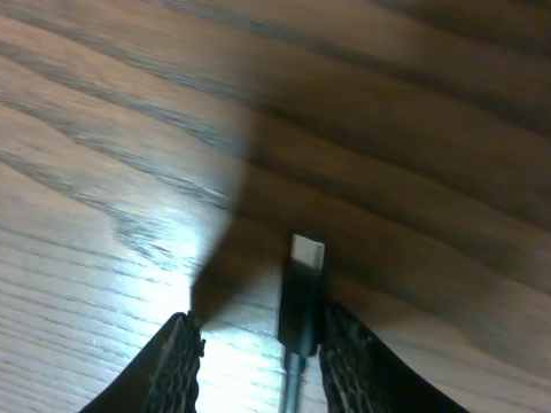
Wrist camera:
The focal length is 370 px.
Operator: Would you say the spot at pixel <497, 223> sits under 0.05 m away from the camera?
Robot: no
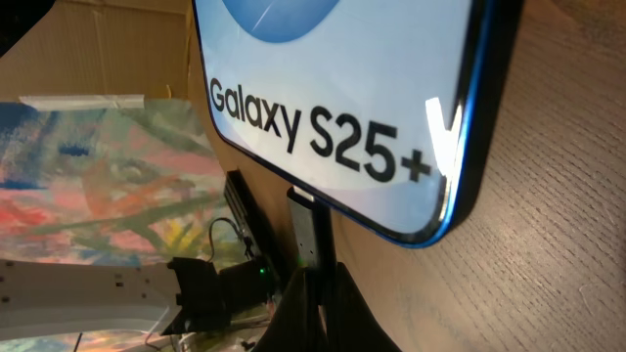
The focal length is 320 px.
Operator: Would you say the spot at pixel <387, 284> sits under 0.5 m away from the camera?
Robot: yes
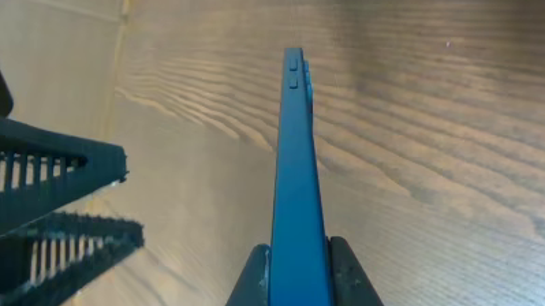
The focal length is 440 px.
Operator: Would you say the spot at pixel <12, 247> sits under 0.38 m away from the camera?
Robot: yes
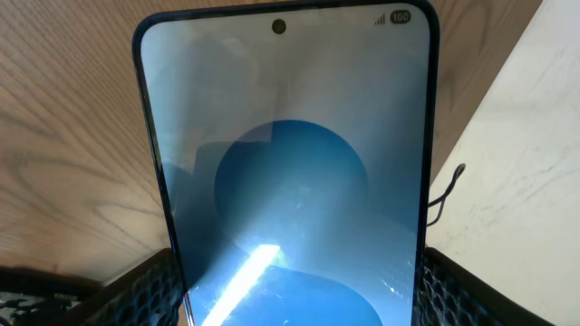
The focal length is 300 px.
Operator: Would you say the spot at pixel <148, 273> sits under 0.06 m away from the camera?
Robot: no
